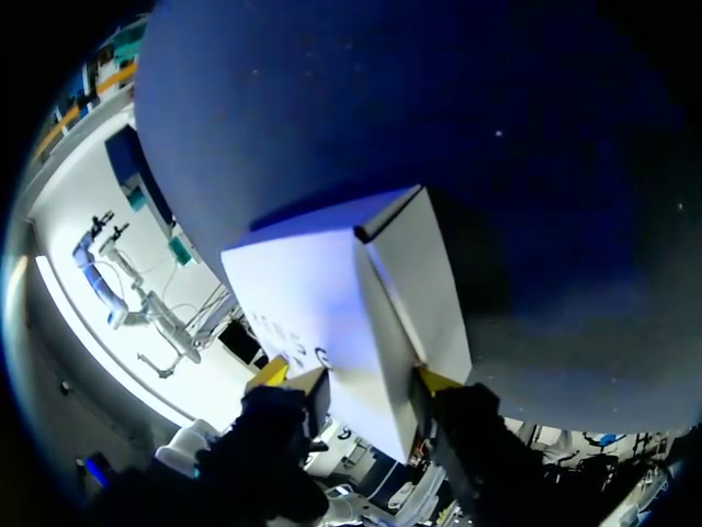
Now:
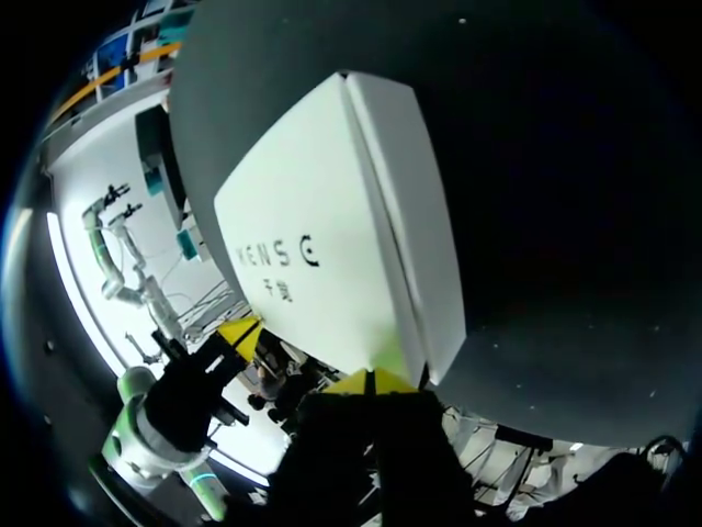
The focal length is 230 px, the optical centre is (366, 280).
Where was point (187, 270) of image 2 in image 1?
[184, 277]
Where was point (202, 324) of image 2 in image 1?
[210, 328]
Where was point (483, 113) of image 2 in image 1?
[497, 247]
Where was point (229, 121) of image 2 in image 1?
[212, 172]
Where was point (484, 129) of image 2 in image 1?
[495, 259]
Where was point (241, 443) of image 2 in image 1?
hidden
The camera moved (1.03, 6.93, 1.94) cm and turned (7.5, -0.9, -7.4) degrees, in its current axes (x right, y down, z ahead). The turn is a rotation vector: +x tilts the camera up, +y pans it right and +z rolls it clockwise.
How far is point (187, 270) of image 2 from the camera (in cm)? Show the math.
In image 1: (184, 277)
Lens distortion: too large to triangulate
Depth by eye ≈ 224.7 cm
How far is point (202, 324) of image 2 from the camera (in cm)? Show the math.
In image 1: (210, 328)
Lens distortion: too large to triangulate
Depth by eye ≈ 139.8 cm
